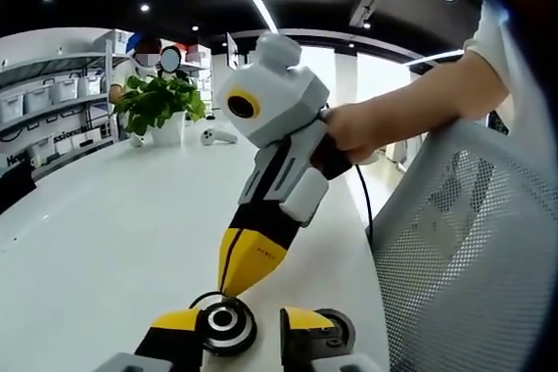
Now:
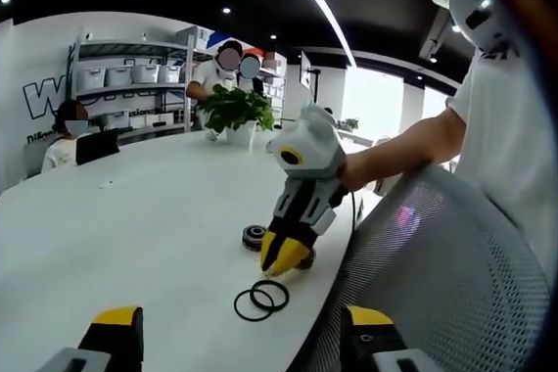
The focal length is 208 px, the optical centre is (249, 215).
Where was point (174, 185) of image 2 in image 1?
[83, 223]
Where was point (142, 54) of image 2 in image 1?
[61, 71]
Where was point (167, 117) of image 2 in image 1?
[94, 134]
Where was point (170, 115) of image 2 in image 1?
[97, 130]
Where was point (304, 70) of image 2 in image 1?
[232, 53]
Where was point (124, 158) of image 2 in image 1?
[43, 193]
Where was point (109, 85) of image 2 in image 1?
[28, 112]
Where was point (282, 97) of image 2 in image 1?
[210, 89]
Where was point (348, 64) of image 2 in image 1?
hidden
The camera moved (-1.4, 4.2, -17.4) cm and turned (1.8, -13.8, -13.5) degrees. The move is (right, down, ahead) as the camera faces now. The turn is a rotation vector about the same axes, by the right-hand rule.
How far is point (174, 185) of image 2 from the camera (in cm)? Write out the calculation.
Same point in image 1: (83, 223)
Lens distortion: too large to triangulate
Depth ~ 49.1 cm
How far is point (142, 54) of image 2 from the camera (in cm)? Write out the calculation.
Same point in image 1: (61, 71)
Lens distortion: too large to triangulate
Depth ~ 188.2 cm
